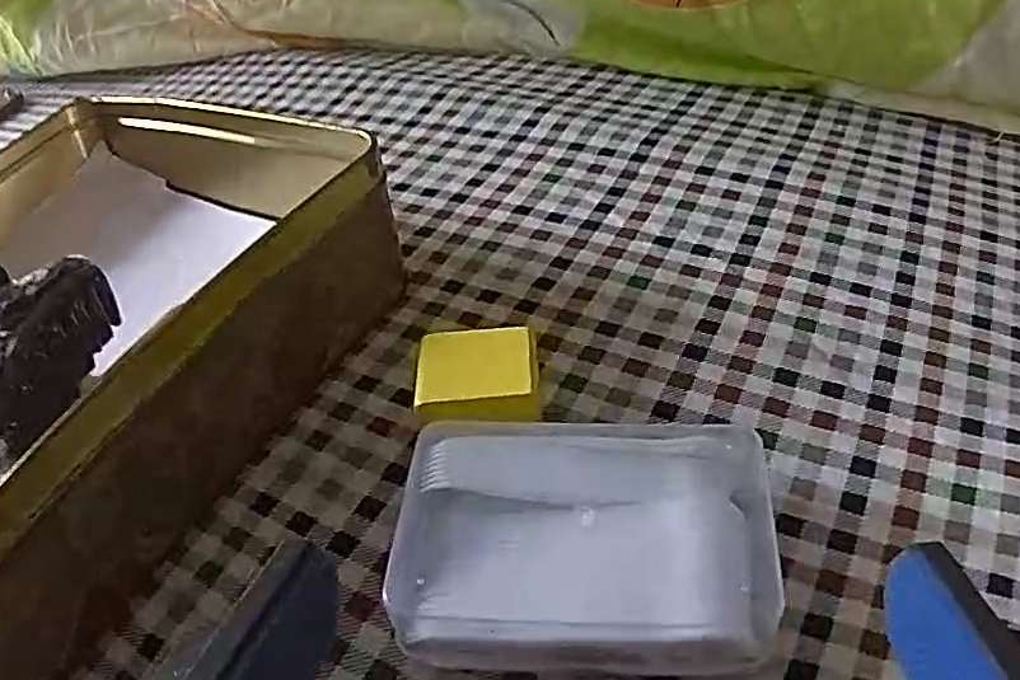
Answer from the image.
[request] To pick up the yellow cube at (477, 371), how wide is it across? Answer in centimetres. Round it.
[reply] 3 cm.
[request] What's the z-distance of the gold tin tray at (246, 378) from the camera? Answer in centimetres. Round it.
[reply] 19 cm.
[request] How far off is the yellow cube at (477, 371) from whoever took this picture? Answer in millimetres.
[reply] 183 mm.
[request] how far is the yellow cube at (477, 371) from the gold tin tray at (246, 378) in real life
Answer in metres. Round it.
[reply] 0.06 m.
